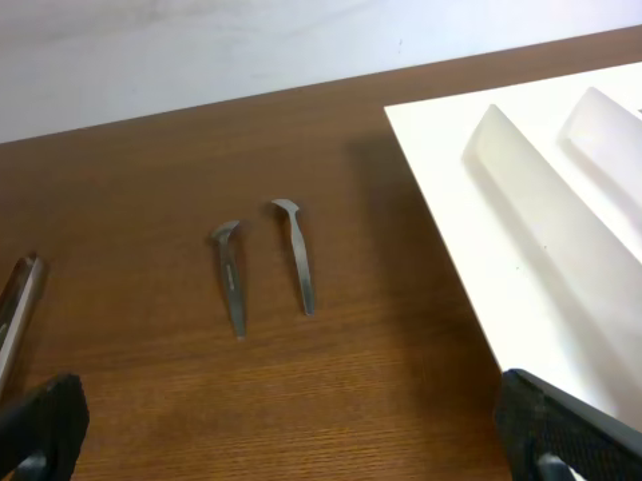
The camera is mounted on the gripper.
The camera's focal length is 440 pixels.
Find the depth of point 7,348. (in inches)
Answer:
~11.6 inches
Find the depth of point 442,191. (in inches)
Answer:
~12.0 inches
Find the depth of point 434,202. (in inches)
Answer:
~11.6 inches
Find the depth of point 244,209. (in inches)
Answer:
~15.6 inches
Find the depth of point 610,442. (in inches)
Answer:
~2.6 inches
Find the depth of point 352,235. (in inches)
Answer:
~13.8 inches
